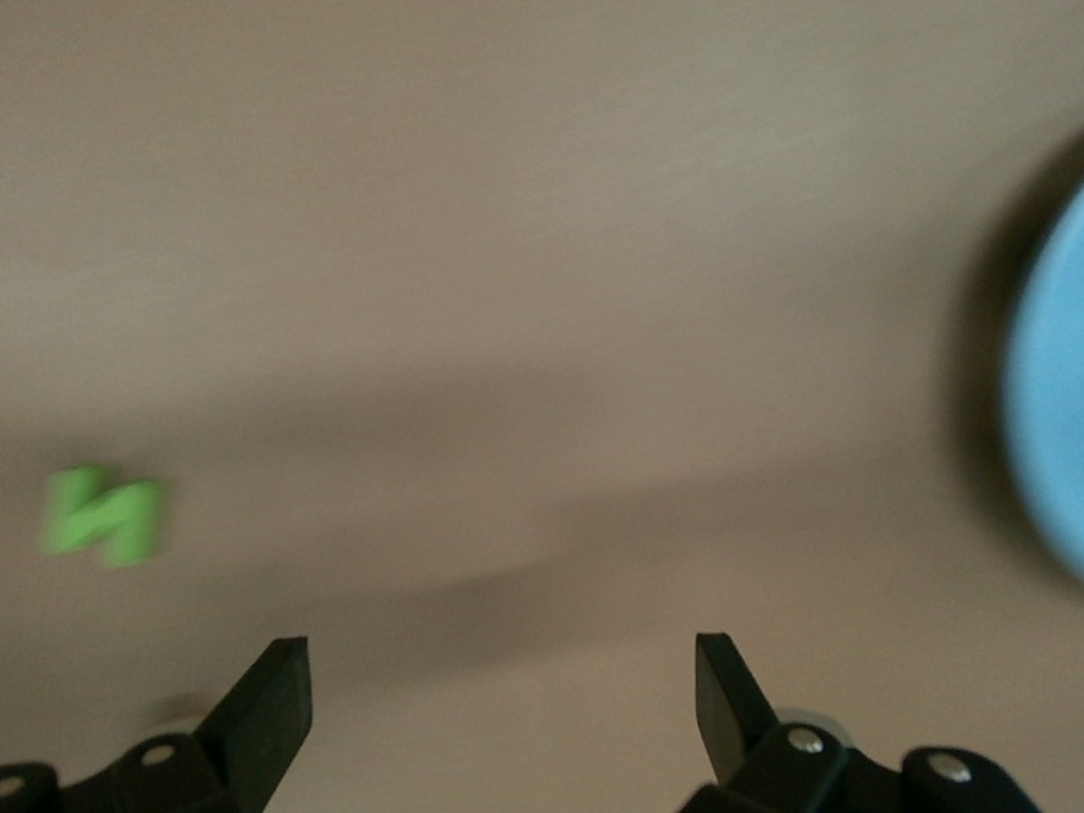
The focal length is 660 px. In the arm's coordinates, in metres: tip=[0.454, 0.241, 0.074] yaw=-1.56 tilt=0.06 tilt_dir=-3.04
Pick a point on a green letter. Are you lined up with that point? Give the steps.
Green letter: at (122, 517)
Spot straight below the gripper: (513, 532)
Offset right in the image ≈ -0.136 m
Offset up in the image ≈ 0.012 m
Image right, in the arm's axes = (cos(yaw), sin(yaw)) = (cos(-1.56), sin(-1.56)) = (0.011, -1.000)
Image up, in the arm's axes = (-sin(yaw), cos(yaw)) = (1.000, 0.011)
Move = offset right · image right + offset up · image up = -0.136 · (0.011, -1.000) + 0.012 · (1.000, 0.011) = (0.011, 0.136) m
New position = tip + move = (0.454, 0.241) + (0.011, 0.136) = (0.465, 0.377) m
Distance to move = √(0.011² + 0.136²) = 0.136 m
Lined up (within 0.02 m)? 0.136 ≥ 0.02, so no
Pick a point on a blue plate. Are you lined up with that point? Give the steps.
Blue plate: at (1044, 363)
Spot straight below the gripper: (513, 532)
Offset right in the image ≈ 0.192 m
Offset up in the image ≈ 0.062 m
Image right, in the arm's axes = (cos(yaw), sin(yaw)) = (cos(-1.56), sin(-1.56)) = (0.011, -1.000)
Image up, in the arm's axes = (-sin(yaw), cos(yaw)) = (1.000, 0.011)
Move = offset right · image right + offset up · image up = 0.192 · (0.011, -1.000) + 0.062 · (1.000, 0.011) = (0.064, -0.191) m
New position = tip + move = (0.454, 0.241) + (0.064, -0.191) = (0.518, 0.050) m
Distance to move = √(0.064² + (-0.191)²) = 0.201 m
Lined up (within 0.02 m)? 0.201 ≥ 0.02, so no
